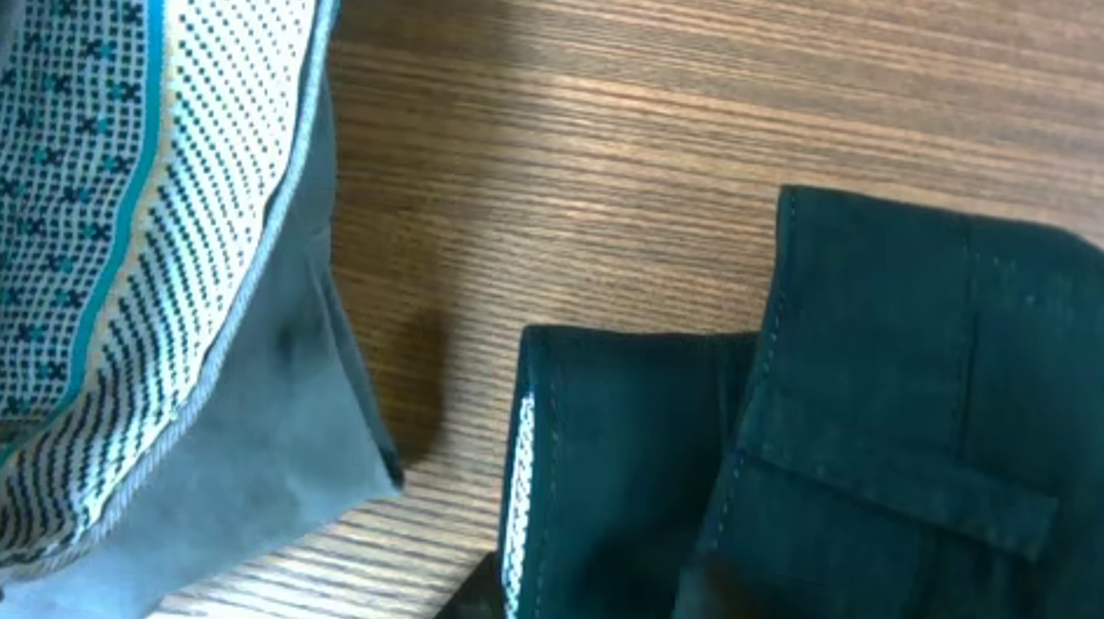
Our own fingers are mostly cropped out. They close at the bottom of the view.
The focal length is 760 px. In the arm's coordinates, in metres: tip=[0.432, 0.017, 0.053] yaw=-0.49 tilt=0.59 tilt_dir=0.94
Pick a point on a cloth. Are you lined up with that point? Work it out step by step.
Cloth: pixel (1004, 517)
Where the gripper would land: (583, 554)
Gap right in the picture ≈ 0.079 m
Gap up in the picture ≈ 0.005 m
Picture right, in the arm's axes = (cos(yaw), sin(yaw)) = (cos(-0.49), sin(-0.49)) = (0.882, -0.471)
Picture up, in the arm's axes = (-sin(yaw), cos(yaw)) = (0.471, 0.882)
Move = gap right × picture right + gap up × picture up = 0.079 × (0.882, -0.471) + 0.005 × (0.471, 0.882) = (0.072, -0.033) m
New position = tip + move = (0.432, 0.017) + (0.072, -0.033) = (0.504, -0.016) m
Length of the move = √(0.072² + (-0.033)²) = 0.079 m
Lined up (within 0.02 m)? 0.079 ≥ 0.02, so no
